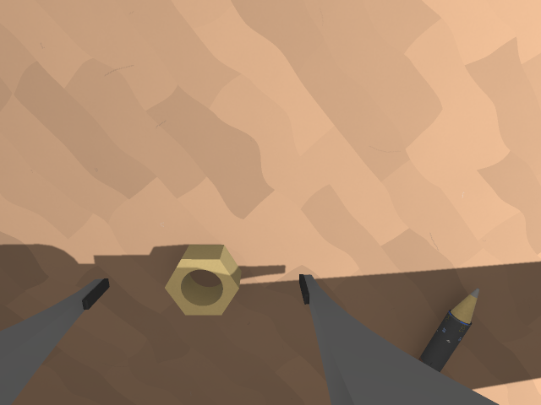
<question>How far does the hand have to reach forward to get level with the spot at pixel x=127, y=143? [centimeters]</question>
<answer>0.8 centimeters</answer>
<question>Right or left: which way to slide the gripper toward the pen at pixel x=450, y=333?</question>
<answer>Right</answer>
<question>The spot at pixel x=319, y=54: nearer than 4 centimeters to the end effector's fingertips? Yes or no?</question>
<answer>No</answer>
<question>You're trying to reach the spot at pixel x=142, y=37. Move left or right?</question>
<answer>Left</answer>
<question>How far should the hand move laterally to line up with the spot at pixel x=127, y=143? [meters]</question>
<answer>0.028 meters to the left</answer>
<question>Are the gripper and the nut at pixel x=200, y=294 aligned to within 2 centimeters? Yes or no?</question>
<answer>Yes</answer>
